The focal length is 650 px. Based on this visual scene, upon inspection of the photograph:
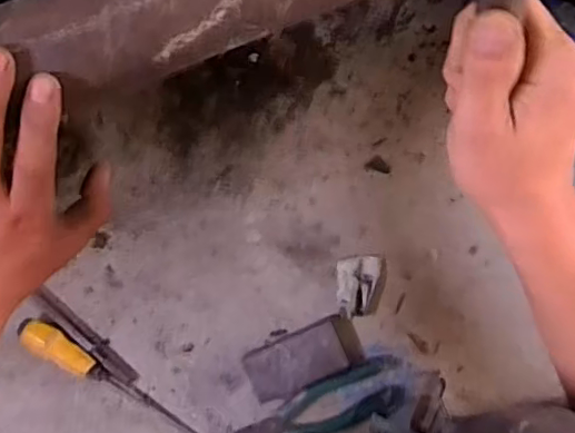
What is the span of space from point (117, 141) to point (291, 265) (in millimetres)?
246

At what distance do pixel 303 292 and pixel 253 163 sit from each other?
15.4 cm

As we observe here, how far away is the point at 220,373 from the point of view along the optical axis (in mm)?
719

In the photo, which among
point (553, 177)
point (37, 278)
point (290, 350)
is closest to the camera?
point (553, 177)

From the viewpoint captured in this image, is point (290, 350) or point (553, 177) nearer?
point (553, 177)

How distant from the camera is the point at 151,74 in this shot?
33.7 centimetres

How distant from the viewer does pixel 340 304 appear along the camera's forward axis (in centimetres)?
69.1

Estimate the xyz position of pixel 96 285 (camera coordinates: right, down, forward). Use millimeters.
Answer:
(-219, 79, 742)

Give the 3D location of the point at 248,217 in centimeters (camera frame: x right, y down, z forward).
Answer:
(-4.4, 0.1, 72.5)

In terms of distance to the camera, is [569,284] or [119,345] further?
[119,345]

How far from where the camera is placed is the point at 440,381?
69.0 centimetres

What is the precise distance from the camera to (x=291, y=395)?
0.694 metres

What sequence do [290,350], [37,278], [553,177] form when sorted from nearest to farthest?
1. [553,177]
2. [37,278]
3. [290,350]

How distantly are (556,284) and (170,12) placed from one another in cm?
24.3

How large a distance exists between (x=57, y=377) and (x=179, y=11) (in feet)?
1.814

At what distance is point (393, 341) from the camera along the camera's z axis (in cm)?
69.9

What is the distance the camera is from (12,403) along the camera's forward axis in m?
0.740

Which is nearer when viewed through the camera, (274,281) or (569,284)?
(569,284)

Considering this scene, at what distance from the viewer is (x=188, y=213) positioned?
734 millimetres

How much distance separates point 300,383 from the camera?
0.692 metres

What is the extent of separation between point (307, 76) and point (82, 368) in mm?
411

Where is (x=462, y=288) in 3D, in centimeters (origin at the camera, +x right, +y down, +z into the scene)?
(18.9, 7.8, 69.7)

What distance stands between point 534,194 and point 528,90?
0.173ft
